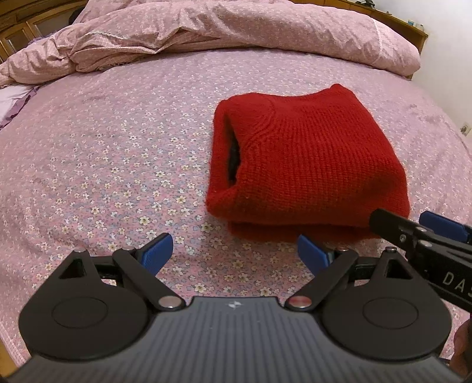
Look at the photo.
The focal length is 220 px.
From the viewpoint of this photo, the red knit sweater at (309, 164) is 17.4 centimeters away.
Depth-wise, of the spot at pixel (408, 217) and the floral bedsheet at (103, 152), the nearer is the spot at pixel (408, 217).
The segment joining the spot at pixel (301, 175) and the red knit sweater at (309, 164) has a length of 1.4 centimeters.
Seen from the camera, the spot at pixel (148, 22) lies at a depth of 51.4 centimeters.
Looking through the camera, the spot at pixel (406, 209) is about 17.3 centimeters away.
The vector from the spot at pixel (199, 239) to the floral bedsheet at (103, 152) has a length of 20.8 centimeters.
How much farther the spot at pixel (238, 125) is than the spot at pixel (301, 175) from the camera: 3.5 centimeters.
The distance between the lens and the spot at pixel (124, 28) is 49.4 centimeters.
